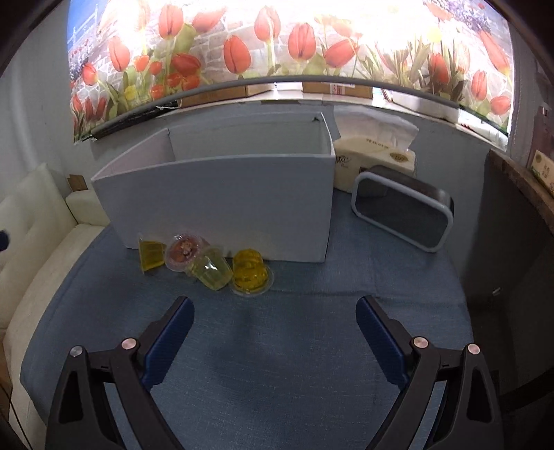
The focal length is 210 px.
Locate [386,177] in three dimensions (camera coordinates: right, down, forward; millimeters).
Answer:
(137, -75, 223)

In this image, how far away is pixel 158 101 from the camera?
1.354ft

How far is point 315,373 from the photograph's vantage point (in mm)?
142

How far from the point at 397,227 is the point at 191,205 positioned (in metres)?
0.241

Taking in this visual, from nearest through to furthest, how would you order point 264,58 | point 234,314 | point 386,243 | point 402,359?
1. point 402,359
2. point 234,314
3. point 386,243
4. point 264,58

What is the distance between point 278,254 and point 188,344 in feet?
0.422

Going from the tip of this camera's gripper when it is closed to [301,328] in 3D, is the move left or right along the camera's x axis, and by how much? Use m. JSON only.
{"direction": "right", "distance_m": 0.024}

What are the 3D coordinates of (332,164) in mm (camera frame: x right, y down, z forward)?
(44, -56, 148)

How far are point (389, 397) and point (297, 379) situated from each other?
7.9 cm

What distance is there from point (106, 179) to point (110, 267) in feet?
0.425

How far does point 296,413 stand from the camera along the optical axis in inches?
4.66

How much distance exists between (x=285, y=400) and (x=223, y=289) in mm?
123

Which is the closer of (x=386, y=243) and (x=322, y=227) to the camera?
(x=322, y=227)

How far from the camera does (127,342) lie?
2.57 inches

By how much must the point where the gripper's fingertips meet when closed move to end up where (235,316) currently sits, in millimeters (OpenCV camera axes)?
(-36, 35, 58)

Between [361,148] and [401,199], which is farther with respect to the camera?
[361,148]

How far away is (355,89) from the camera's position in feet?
1.575

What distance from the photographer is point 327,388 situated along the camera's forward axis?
0.431 feet

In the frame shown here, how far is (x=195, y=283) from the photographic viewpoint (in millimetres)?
216

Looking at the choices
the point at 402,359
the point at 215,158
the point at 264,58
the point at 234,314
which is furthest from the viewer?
the point at 264,58

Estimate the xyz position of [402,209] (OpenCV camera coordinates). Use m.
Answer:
(0.155, -0.036, 0.220)

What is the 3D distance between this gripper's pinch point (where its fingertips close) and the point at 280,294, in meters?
0.074

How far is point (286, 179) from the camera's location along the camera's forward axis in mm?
163

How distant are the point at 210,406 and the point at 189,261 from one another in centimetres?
13.8

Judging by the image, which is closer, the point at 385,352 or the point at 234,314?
the point at 385,352

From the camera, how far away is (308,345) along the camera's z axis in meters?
0.161

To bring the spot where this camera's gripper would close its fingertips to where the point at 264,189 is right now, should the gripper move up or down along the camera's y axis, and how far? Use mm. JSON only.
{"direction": "up", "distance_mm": 78}
